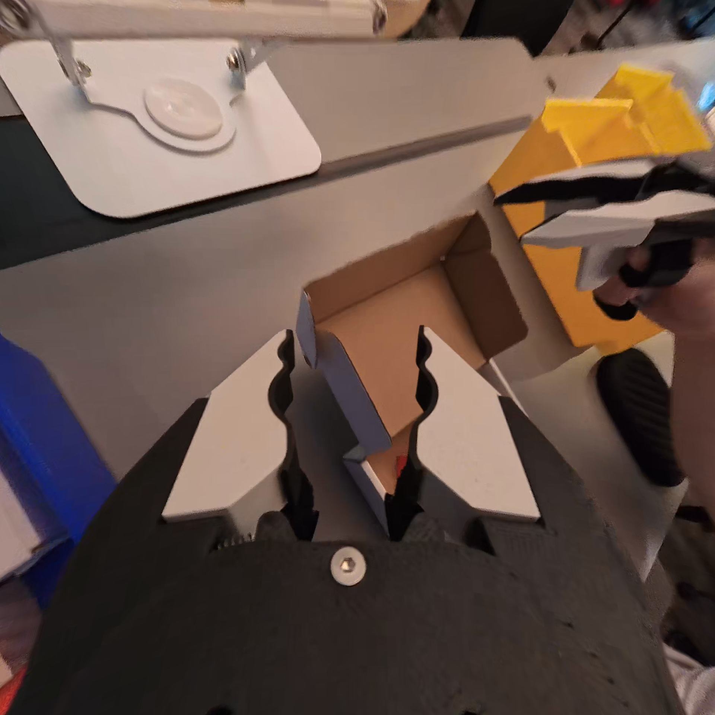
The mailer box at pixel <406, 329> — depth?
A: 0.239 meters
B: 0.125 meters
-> A
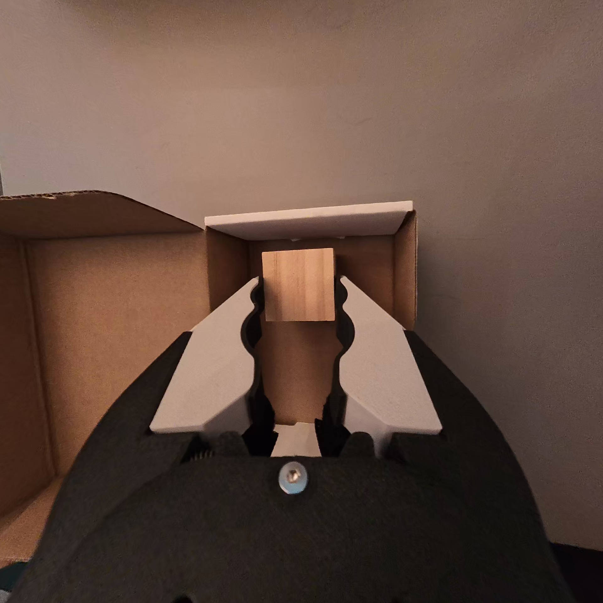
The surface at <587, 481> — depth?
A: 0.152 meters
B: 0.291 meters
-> A
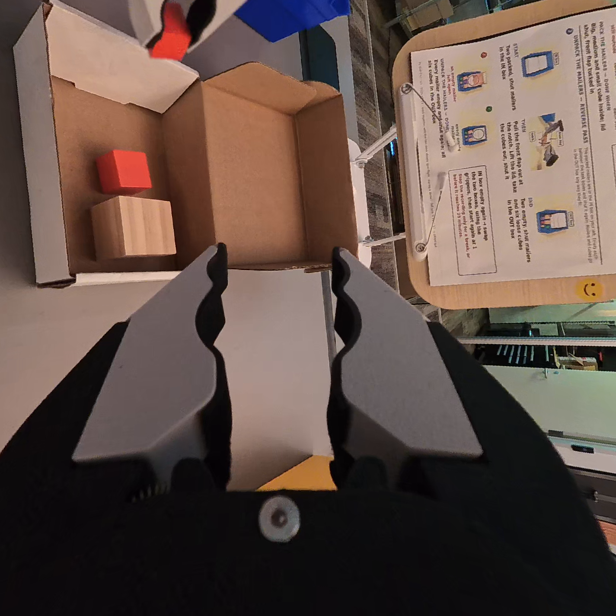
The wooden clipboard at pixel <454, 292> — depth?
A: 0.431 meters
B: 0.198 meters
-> A
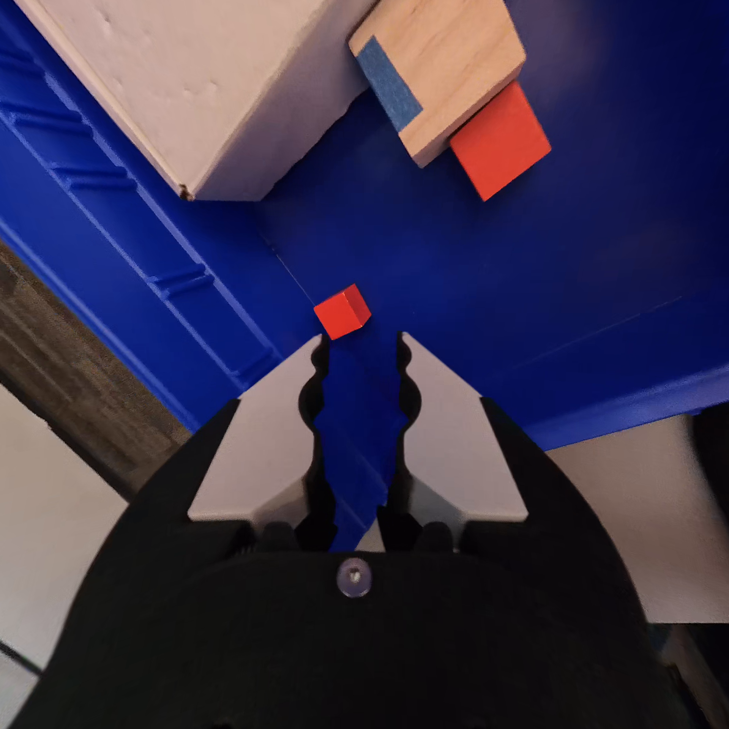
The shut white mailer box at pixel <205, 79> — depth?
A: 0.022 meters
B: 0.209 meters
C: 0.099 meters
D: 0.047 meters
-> C
